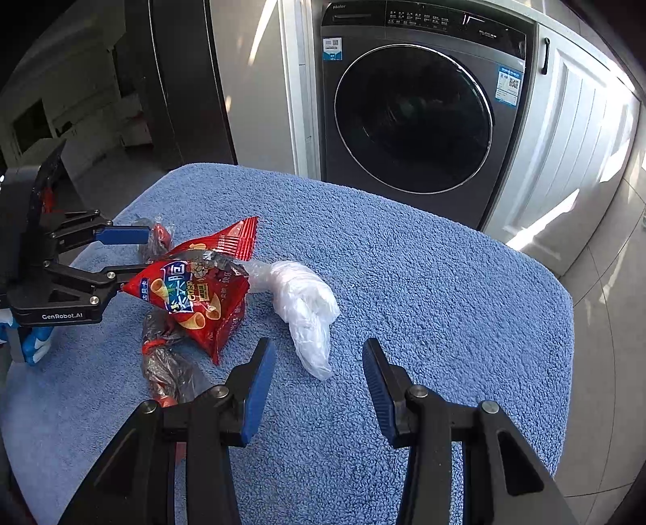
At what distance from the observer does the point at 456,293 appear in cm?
17.3

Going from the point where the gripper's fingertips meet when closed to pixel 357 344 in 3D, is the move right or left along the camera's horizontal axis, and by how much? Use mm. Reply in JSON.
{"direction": "right", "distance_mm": 24}

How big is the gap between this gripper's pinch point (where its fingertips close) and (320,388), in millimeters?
30

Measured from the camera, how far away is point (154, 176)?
1.51 meters

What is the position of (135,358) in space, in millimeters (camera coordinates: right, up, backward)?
(-149, -62, -154)

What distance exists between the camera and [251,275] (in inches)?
5.78

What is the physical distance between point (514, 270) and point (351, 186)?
76.0 cm

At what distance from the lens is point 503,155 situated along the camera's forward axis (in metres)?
0.49

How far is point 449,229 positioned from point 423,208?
61.8 centimetres

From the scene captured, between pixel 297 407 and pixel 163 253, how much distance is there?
6.82 inches

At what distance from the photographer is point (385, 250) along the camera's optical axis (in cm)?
20.4

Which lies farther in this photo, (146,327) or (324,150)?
(324,150)

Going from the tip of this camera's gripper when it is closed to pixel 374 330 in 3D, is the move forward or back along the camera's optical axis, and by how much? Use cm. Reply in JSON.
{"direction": "forward", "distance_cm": 3.2}

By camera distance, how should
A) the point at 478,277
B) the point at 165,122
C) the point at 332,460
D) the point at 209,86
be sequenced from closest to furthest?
the point at 332,460
the point at 478,277
the point at 209,86
the point at 165,122

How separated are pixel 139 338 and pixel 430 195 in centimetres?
81.3

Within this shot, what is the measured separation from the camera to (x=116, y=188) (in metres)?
1.56

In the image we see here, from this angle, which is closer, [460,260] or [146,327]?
[146,327]

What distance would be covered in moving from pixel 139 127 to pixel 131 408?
120.75 inches

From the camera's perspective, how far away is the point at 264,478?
4.17 inches

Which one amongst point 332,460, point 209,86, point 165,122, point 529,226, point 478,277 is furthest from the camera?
point 165,122

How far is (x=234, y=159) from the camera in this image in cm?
104.7

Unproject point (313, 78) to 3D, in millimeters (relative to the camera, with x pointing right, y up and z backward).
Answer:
(-16, 680, -628)

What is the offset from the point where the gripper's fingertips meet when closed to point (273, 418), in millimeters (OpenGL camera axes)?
(-28, -44, -1)

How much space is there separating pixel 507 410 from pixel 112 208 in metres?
2.20

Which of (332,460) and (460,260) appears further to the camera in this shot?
(460,260)

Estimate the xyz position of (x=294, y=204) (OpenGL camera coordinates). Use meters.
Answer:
(-0.025, 0.081, -0.252)

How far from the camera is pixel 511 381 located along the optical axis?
12.5 centimetres
